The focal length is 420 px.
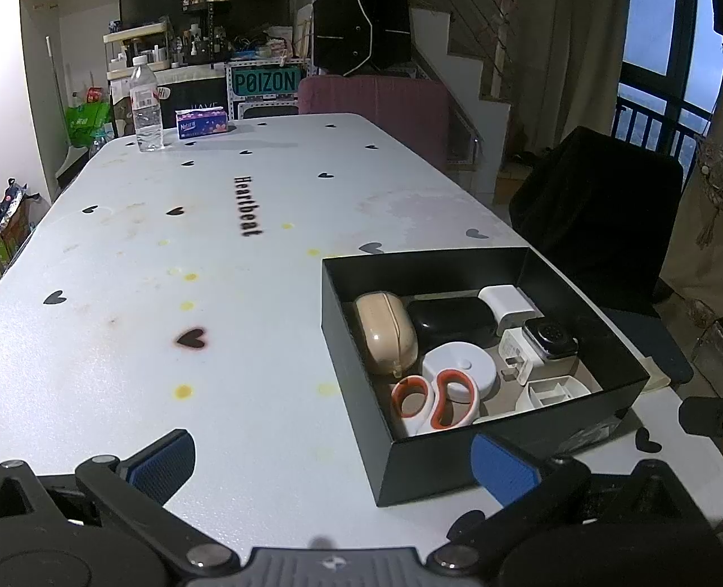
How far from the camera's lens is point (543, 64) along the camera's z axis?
242.1cm

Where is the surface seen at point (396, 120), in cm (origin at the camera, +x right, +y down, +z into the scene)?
(17.3, -82.0, 185.4)

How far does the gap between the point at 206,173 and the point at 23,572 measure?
0.723m

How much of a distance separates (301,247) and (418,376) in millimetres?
228

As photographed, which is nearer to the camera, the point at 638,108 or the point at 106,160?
the point at 106,160

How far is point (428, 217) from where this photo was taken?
1.855 feet

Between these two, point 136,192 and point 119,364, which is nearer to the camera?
point 119,364

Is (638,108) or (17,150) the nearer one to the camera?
(17,150)

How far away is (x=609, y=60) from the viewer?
6.710 ft

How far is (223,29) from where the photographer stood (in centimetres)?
171.6

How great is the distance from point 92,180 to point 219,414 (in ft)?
2.184

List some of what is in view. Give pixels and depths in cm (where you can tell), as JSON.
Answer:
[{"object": "small white tray", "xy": [555, 391], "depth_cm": 28.7}, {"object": "smartwatch", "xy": [550, 339], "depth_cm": 30.4}, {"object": "water bottle", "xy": [146, 106]}, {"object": "beige case", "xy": [384, 332], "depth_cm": 29.6}, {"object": "round white disc", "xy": [459, 362], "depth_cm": 30.9}, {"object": "black case", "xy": [448, 319], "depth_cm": 33.8}]

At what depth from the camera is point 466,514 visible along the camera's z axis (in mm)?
224

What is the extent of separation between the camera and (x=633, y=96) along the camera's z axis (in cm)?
205.6

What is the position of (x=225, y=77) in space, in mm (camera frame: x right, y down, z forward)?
(-630, -1062, 1752)

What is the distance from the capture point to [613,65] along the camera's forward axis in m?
2.036

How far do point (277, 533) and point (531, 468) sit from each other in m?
0.172

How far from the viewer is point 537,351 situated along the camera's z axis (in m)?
0.302
